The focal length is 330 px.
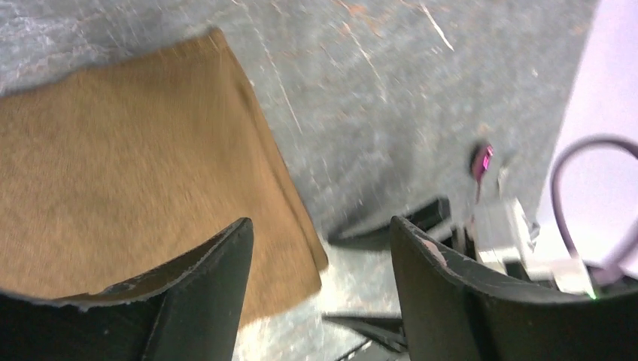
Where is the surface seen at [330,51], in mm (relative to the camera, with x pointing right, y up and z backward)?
(5, 103, -257)

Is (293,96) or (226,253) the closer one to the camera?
(226,253)

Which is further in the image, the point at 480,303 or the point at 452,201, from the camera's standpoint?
the point at 452,201

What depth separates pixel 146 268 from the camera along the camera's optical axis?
0.768 feet

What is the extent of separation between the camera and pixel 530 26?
40.7cm

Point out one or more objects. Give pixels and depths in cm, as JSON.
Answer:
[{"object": "utensil handle", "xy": [481, 160], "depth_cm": 43.7}]

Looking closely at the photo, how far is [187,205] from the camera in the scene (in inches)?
9.27

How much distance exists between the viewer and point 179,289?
73 mm

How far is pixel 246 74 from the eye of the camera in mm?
226

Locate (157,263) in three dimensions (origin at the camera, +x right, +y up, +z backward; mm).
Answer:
(-121, -60, -236)

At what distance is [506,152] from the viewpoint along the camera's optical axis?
488 millimetres

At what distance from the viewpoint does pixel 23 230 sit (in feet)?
0.609

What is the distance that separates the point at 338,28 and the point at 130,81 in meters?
0.154

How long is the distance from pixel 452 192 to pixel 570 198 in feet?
1.159

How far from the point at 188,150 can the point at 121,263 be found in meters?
0.092

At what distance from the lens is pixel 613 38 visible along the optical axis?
50.7 cm

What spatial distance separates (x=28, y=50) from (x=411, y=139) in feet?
1.014

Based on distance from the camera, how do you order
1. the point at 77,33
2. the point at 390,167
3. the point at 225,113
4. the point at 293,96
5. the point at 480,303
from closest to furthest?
the point at 480,303 → the point at 77,33 → the point at 225,113 → the point at 293,96 → the point at 390,167
